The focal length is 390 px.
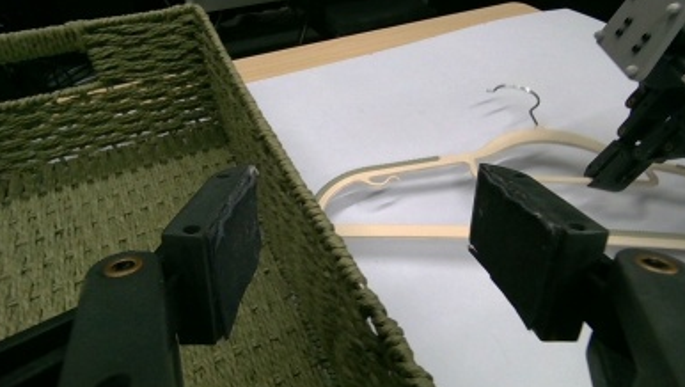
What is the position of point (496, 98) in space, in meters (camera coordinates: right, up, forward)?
(0.178, 0.110, 0.445)

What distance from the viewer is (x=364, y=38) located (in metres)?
0.58

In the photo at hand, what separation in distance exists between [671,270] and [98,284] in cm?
10.1

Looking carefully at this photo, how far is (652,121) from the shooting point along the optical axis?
271 millimetres

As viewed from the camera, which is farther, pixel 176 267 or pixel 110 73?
pixel 110 73

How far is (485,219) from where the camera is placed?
10.0 centimetres

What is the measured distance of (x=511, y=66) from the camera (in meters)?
0.50

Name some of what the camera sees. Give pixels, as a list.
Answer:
- cream hanger [464,158]

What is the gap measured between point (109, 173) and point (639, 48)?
1.338 feet

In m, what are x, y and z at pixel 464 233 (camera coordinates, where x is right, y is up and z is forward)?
(0.095, -0.031, 0.301)

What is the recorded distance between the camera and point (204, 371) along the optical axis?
221 millimetres

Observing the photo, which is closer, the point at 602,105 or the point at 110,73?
the point at 110,73

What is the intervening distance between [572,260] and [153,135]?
0.37m

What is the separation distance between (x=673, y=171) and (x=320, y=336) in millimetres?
356

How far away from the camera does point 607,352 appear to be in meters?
0.07

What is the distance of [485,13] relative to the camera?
0.67 metres

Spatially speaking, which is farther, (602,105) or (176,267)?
(602,105)

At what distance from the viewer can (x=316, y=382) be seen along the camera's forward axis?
220 millimetres
